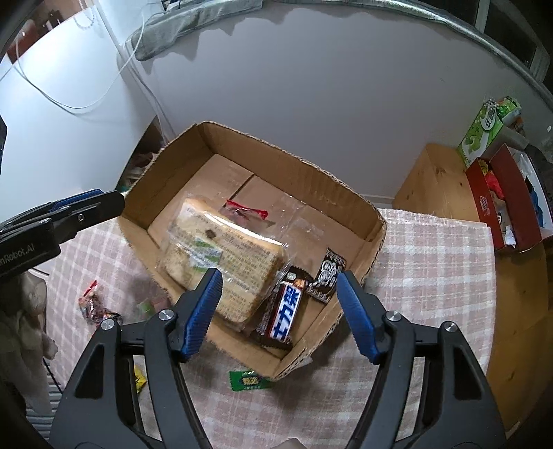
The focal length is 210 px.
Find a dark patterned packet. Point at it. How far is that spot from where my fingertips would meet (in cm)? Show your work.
Where the fingertips would meet: at (279, 276), depth: about 12.9 cm
Dark patterned packet: at (327, 273), depth: about 19.1 cm
Forward = object depth - fingertip depth = 19.1 - 12.9 = 6.2 cm
Right of the fingertips: about 4.5 cm
Down from the fingertips: about 1.5 cm
Distance = sqrt(forward^2 + right^2 + down^2) = sqrt(6.2^2 + 4.5^2 + 1.5^2) = 7.8 cm
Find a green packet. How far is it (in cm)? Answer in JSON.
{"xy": [249, 380], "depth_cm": 16.9}
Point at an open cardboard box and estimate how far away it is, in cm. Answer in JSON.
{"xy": [166, 173], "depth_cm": 24.9}
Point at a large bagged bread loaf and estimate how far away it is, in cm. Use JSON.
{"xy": [221, 256], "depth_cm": 17.1}
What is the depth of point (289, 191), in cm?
24.7
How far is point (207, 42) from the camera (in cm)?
38.4
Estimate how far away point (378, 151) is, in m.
0.676
